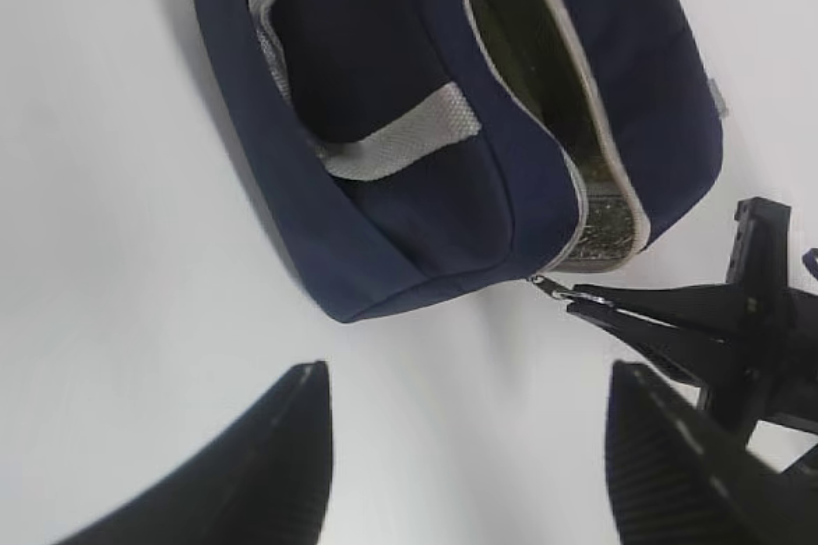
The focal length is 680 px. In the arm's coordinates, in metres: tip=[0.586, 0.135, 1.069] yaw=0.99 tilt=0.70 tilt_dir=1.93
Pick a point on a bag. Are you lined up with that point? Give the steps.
Bag: at (469, 101)
Going straight down, the gripper lands at: (212, 377)
Offset right in the picture ≈ 0.056 m
Offset up in the picture ≈ 0.105 m
Picture right, in the arm's axes = (cos(yaw), sin(yaw)) = (cos(0.99), sin(0.99)) = (0.549, 0.836)
Picture up, in the arm's axes = (-sin(yaw), cos(yaw)) = (-0.836, 0.549)
Move = offset right × picture right + offset up × picture up = 0.056 × (0.549, 0.836) + 0.105 × (-0.836, 0.549) = (-0.057, 0.104) m
Goal = tip + move = (0.586, 0.135) + (-0.057, 0.104) = (0.529, 0.239) m
Distance to move = √((-0.057)² + 0.104²) = 0.119 m
Lined up (within 0.02 m)? 0.119 ≥ 0.02, so no
